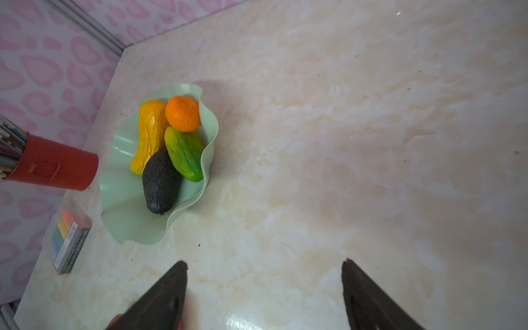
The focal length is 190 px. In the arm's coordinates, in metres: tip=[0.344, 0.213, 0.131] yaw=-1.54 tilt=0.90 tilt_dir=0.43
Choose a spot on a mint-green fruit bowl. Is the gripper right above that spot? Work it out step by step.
Mint-green fruit bowl: pixel (131, 222)
Where the gripper would land: (310, 251)
Offset right in the picture ≈ -0.244 m
Offset up in the picture ≈ 0.032 m
Picture right, in the arm's axes = (cos(yaw), sin(yaw)) = (cos(-1.54), sin(-1.54)) = (0.031, -1.000)
Picture up, in the arm's axes = (-sin(yaw), cos(yaw)) = (1.000, 0.031)
Move = offset right * picture right + offset up * picture up = -0.244 * (0.031, -1.000) + 0.032 * (1.000, 0.031) = (0.024, 0.245) m
Goal = tip + move = (0.344, 0.213) + (0.024, 0.245) = (0.368, 0.458) m
Distance to move = sqrt(0.024^2 + 0.245^2) = 0.246 m
Lined up (within 0.02 m)? 0.246 >= 0.02, so no
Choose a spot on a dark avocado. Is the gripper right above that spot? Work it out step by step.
Dark avocado: pixel (162, 178)
Where the gripper would land: (310, 251)
Offset right in the picture ≈ -0.196 m
Offset up in the picture ≈ 0.089 m
Picture right, in the arm's axes = (cos(yaw), sin(yaw)) = (cos(-1.54), sin(-1.54)) = (0.031, -1.000)
Picture up, in the arm's axes = (-sin(yaw), cos(yaw)) = (1.000, 0.031)
Move = offset right * picture right + offset up * picture up = -0.196 * (0.031, -1.000) + 0.089 * (1.000, 0.031) = (0.083, 0.199) m
Goal = tip + move = (0.344, 0.213) + (0.083, 0.199) = (0.427, 0.412) m
Distance to move = sqrt(0.083^2 + 0.199^2) = 0.216 m
Lined up (within 0.02 m)? 0.216 >= 0.02, so no
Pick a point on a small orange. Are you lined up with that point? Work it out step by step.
Small orange: pixel (182, 112)
Where the gripper would land: (310, 251)
Offset right in the picture ≈ -0.143 m
Offset up in the picture ≈ 0.162 m
Picture right, in the arm's axes = (cos(yaw), sin(yaw)) = (cos(-1.54), sin(-1.54)) = (0.031, -1.000)
Picture up, in the arm's axes = (-sin(yaw), cos(yaw)) = (1.000, 0.031)
Move = offset right * picture right + offset up * picture up = -0.143 * (0.031, -1.000) + 0.162 * (1.000, 0.031) = (0.158, 0.148) m
Goal = tip + move = (0.344, 0.213) + (0.158, 0.148) = (0.502, 0.361) m
Distance to move = sqrt(0.158^2 + 0.148^2) = 0.216 m
Lined up (within 0.02 m)? 0.216 >= 0.02, so no
